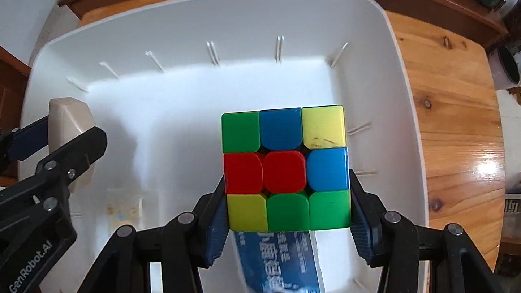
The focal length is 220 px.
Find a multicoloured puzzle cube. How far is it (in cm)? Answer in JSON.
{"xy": [285, 167], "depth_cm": 8.9}
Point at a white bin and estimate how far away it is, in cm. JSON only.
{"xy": [407, 84], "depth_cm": 11.8}
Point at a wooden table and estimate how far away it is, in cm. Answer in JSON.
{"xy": [456, 114], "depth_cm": 21.8}
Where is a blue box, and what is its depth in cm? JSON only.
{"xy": [284, 272], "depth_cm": 13.0}
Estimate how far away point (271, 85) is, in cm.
20.0
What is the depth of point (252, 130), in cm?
9.3
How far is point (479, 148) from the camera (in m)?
0.211
